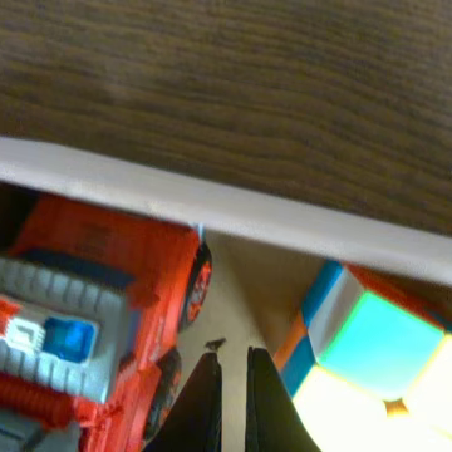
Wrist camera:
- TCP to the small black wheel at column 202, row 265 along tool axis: 5 cm.
